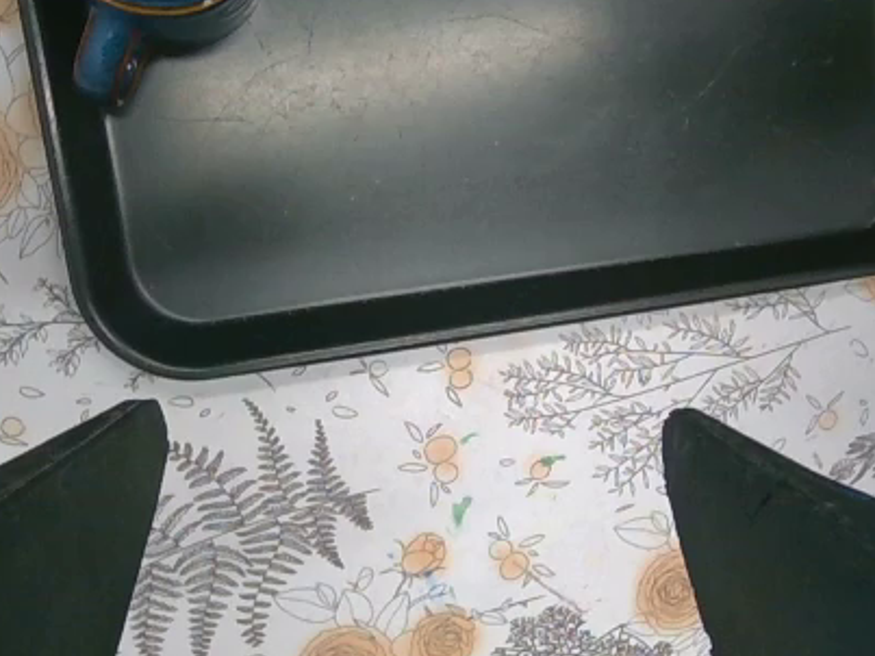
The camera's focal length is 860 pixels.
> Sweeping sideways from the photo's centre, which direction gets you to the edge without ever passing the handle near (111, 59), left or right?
right
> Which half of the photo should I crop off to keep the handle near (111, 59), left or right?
right
